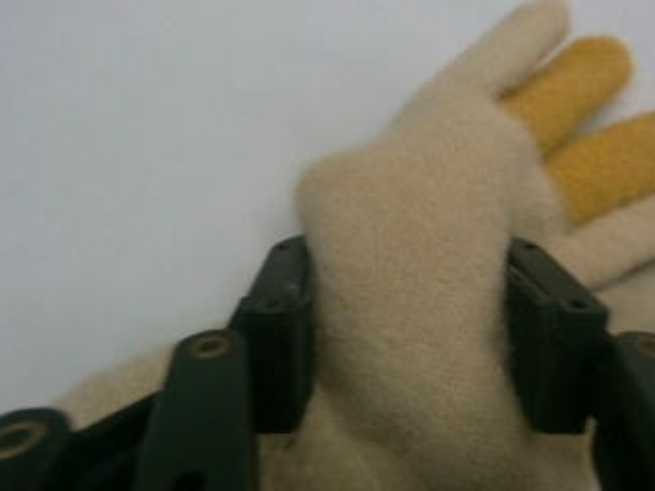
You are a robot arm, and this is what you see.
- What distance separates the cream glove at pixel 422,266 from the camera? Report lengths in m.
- 0.084 meters
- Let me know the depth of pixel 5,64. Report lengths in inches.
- 6.6 inches
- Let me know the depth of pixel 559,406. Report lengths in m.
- 0.070 meters
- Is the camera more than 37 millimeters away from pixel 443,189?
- Yes
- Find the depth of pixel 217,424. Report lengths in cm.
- 5.6 centimeters
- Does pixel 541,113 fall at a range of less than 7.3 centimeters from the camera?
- No
